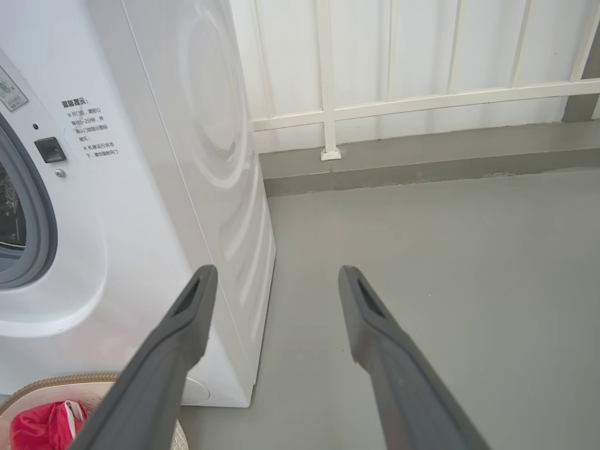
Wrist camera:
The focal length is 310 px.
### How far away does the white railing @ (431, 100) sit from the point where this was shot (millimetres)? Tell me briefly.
I'd say 1073 mm.

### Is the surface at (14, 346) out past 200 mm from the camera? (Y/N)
Y

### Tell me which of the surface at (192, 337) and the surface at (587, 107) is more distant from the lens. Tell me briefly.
The surface at (587, 107) is the farther one.

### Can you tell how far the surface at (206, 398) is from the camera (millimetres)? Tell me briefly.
Close to 470 mm.

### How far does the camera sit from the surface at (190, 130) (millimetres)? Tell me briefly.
I'd say 340 mm.

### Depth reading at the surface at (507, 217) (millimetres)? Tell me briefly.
894 mm.

